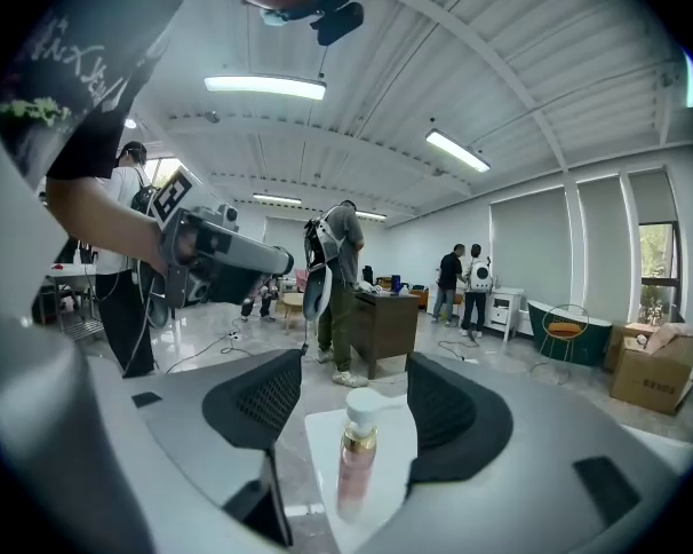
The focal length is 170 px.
1. Under 0.9 m from the camera, the wooden cabinet @ <383, 323>? Return a boolean.
False
2. Is point <275, 252> less than 0.37 m out from the lens? Return a boolean.
True
3. Point <444, 214> nearer to the lens than point <272, 242>? Return a boolean.
True
4. How far into the scene is point <468, 281>, counting from the camera?
2.50 m
5. Find the distance between point <240, 188> and the camera.
3.81 m
6. What's the distance from my viewpoint to point <432, 301>?
3.90 m
7. Give me the depth of point <374, 339>.
1.43 m
